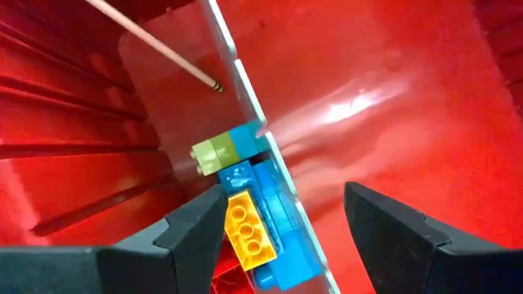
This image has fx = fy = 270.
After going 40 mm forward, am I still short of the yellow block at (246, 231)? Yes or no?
Yes.
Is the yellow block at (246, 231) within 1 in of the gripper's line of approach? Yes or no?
No.
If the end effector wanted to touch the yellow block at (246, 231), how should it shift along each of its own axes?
24 mm to the left, 79 mm down and 80 mm forward.
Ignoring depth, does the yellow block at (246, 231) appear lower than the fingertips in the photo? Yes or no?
Yes.
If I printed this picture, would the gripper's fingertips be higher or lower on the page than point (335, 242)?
Higher.
